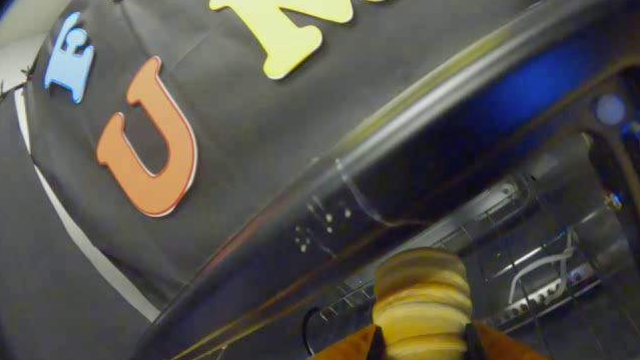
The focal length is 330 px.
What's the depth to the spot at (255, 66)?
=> Depth: 490 millimeters.
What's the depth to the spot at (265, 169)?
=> Depth: 503 millimeters.
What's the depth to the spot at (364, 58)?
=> Depth: 421 millimeters.
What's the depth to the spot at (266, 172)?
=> Depth: 503 millimeters.
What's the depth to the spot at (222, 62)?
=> Depth: 513 millimeters.
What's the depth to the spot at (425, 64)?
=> Depth: 388 millimeters.
